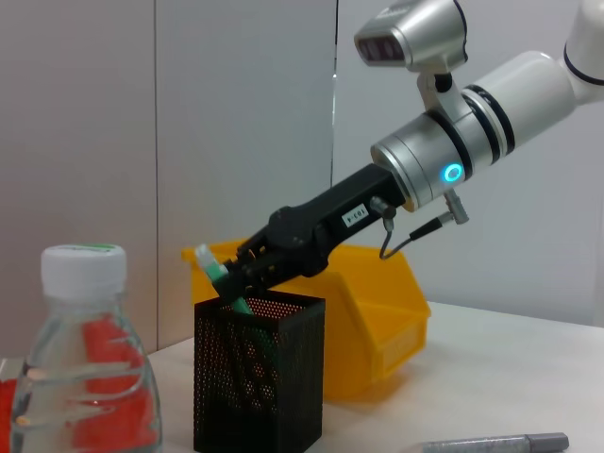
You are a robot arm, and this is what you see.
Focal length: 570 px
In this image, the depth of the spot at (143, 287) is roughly 0.606 meters.
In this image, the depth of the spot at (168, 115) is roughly 0.614 meters.
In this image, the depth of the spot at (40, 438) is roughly 0.219 meters.
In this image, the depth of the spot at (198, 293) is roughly 0.573 meters.
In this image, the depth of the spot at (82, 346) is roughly 0.223 meters.
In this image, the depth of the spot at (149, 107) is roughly 0.590 meters.
